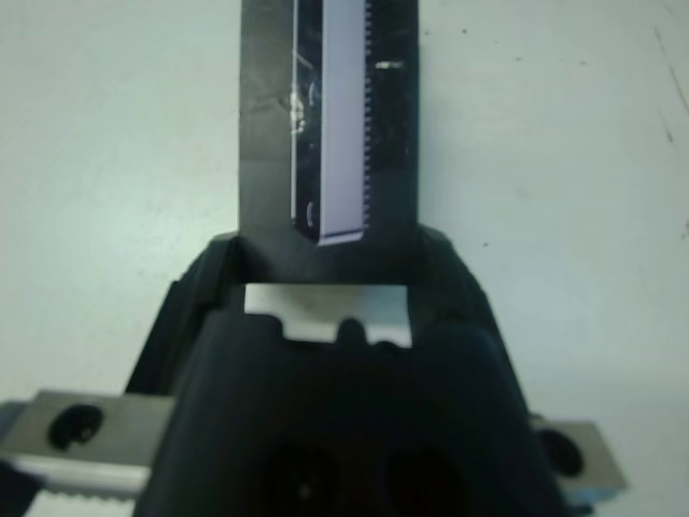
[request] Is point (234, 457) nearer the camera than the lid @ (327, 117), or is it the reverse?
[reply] point (234, 457)
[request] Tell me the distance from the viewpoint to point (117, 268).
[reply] 5.2 in
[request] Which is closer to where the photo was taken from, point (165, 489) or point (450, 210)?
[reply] point (165, 489)
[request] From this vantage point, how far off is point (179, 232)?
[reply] 5.4 in
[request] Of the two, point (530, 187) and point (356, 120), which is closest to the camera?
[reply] point (356, 120)
